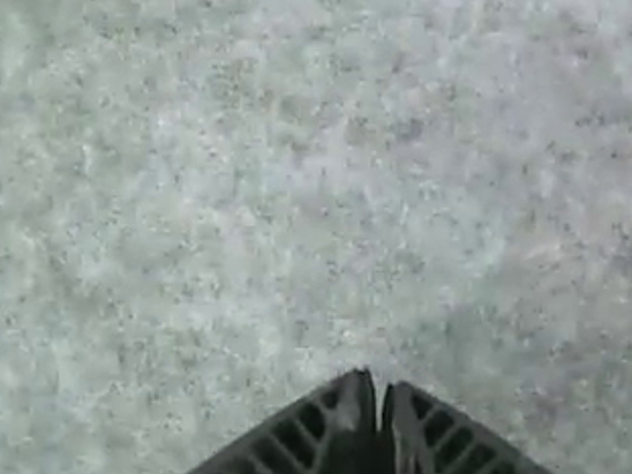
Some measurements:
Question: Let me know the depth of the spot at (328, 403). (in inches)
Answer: 5 inches

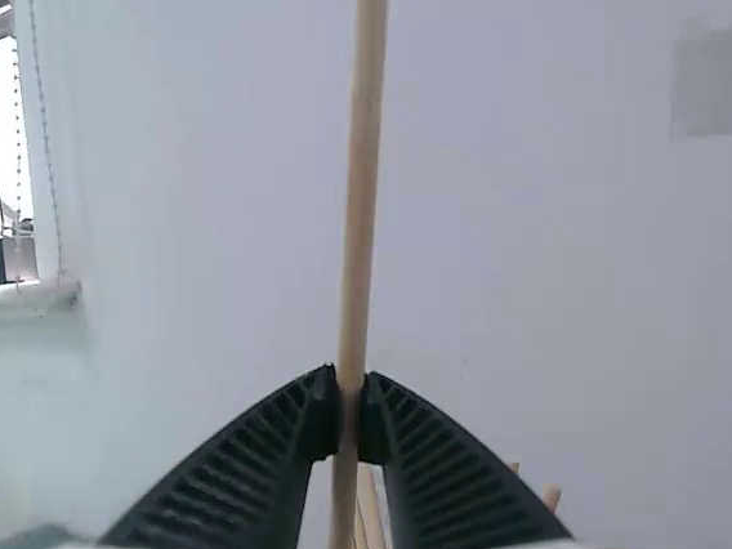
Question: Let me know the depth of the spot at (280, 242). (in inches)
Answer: 18 inches

